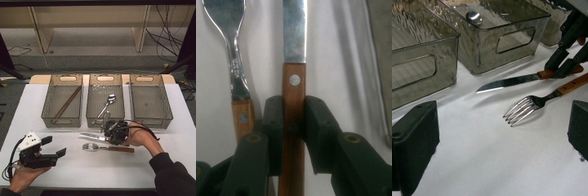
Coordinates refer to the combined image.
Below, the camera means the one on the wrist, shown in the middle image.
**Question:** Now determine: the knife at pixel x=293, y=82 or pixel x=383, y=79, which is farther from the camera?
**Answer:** Farther: pixel x=383, y=79

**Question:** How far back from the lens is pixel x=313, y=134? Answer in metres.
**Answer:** Somewhere near 0.076 m.

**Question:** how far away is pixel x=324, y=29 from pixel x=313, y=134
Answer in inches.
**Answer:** About 3.1 in.

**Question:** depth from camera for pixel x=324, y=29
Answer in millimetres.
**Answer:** Looks like 123 mm.

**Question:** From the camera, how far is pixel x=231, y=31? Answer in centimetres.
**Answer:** About 10.1 cm from the camera.

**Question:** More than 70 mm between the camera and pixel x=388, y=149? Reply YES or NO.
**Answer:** YES.

